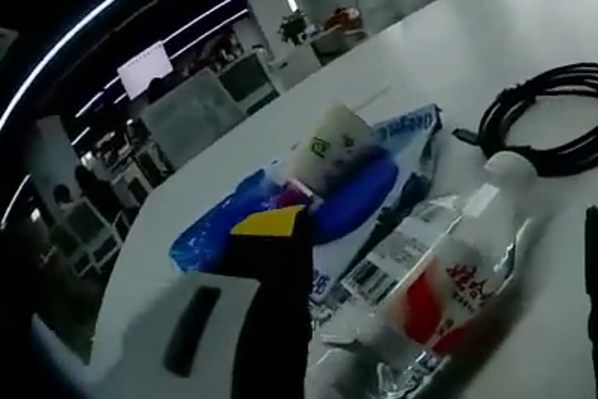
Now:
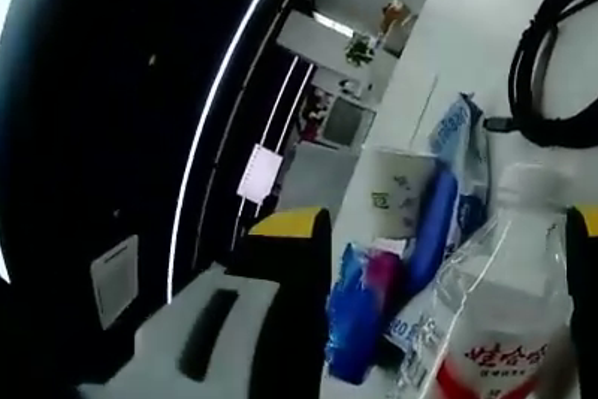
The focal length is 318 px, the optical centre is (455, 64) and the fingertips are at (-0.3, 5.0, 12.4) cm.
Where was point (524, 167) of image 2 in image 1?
[515, 156]
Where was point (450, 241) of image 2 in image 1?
[387, 204]
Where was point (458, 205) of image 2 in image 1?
[406, 180]
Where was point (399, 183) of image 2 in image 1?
[346, 142]
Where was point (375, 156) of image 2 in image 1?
[340, 108]
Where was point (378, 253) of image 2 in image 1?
[297, 189]
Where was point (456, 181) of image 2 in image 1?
[397, 166]
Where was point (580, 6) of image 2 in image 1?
[561, 93]
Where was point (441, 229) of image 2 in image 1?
[375, 194]
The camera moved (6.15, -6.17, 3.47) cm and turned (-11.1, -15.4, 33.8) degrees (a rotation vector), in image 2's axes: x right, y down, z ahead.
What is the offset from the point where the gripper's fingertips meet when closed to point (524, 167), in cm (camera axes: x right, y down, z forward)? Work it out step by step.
In image 1: (515, 156)
Lens distortion: small
Without the rotation = (515, 156) rotated by (11.1, 15.4, -33.8) degrees = (631, 23)
Parallax in y = 23 - 167 = -144 px
Pixels from centre = 23 - 64 = -41 px
Depth = (focal length · move down - pixels from centre · move ahead) / parallax = (318 · (-6.17) - (-41) · 3.47) / (-144) = (-1962.06 - (-142.27)) / (-144) = -1819.79 / (-144) = 12.6 cm
Right of the camera ≈ 2.9 cm
Down from the camera ≈ 4.3 cm
From the fingertips = (right, down, depth) - fingertips = (2.9, 4.3, 12.6) - (-0.3, 5.0, 12.4) = (3.2, -0.7, 0.2) cm
Between the fingers? maybe
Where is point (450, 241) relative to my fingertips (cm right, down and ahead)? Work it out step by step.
In image 1: (387, 204)
Lens distortion: significant, but it mostly cancels in the depth
Without the rotation = (387, 204) rotated by (11.1, 15.4, -33.8) degrees = (538, 128)
Parallax in y = 128 - 241 = -113 px
Pixels from centre = 128 - 64 = 64 px
Depth = (focal length · move down - pixels from centre · move ahead) / parallax = (318 · (-6.17) - 64 · 3.47) / (-113) = (-1962.06 - 222.08) / (-113) = -2184.14 / (-113) = 19.3 cm
Right of the camera ≈ -0.3 cm
Down from the camera ≈ 12.0 cm
From the fingertips = (right, down, depth) - fingertips = (-0.3, 12.0, 19.3) - (-0.3, 5.0, 12.4) = (0.0, 7.0, 6.9) cm
Between the fingers? no
